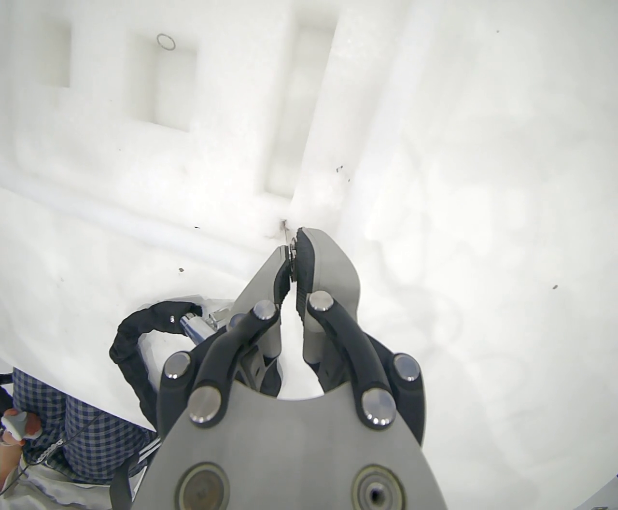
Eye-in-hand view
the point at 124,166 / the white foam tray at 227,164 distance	0.076 metres
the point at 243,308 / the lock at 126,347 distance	0.233 metres
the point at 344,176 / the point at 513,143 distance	0.116 metres
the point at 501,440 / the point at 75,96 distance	0.495 metres
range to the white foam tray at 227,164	0.146 metres
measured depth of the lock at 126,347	0.237 metres
